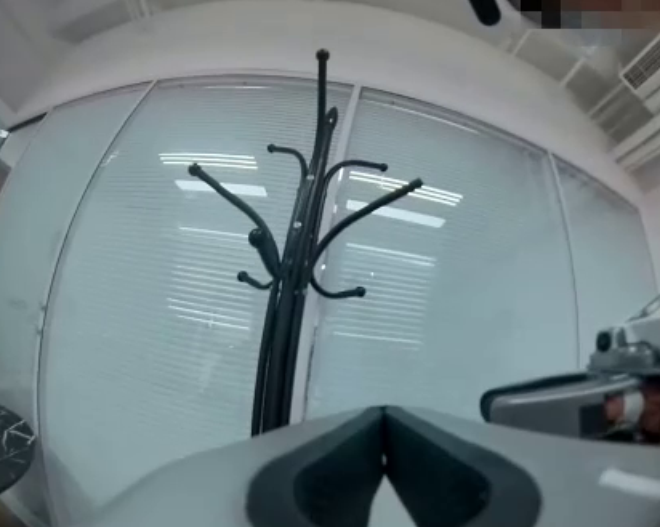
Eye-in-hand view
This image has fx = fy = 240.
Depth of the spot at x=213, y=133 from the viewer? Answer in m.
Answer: approx. 0.919 metres
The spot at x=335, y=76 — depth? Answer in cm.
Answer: approx. 104.5 centimetres
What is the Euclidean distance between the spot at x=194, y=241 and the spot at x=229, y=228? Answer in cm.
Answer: approx. 12.2 centimetres
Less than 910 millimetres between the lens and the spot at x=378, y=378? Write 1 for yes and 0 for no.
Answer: 1
